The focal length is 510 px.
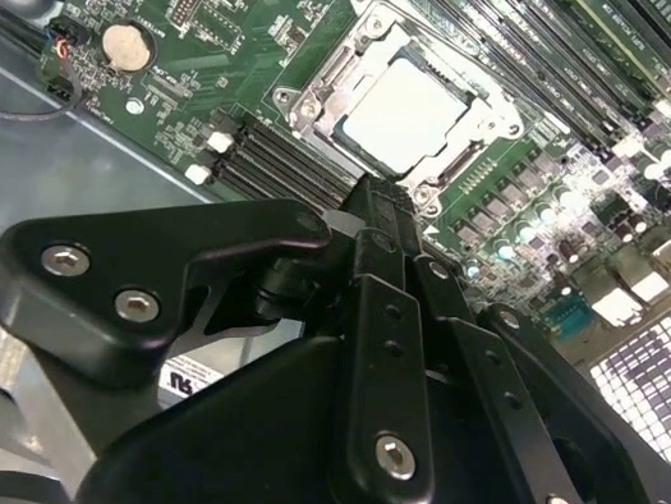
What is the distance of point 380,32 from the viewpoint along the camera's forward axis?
0.688 feet

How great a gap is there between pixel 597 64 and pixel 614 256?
0.108m

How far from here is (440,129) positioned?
231 mm

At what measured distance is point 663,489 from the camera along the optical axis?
0.086 m

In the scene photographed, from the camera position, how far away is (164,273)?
81 millimetres

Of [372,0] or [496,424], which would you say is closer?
[496,424]

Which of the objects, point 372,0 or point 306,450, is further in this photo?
point 372,0

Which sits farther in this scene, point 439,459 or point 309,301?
point 309,301

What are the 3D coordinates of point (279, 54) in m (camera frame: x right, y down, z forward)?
(-0.025, -0.088, 0.221)

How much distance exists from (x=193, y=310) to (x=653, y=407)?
0.231m

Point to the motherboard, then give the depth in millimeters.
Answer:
(192, 4), 211 millimeters

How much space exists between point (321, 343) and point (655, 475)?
0.063 m

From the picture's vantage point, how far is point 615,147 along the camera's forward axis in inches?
8.90

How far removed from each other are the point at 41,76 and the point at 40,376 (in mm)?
207

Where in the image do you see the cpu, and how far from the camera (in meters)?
[404, 115], 0.227 meters

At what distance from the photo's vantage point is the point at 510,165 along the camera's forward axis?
0.248 metres

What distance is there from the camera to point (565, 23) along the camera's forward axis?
209mm

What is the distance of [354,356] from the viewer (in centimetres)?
8.1

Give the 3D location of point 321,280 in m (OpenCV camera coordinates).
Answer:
(-0.003, 0.006, 0.115)
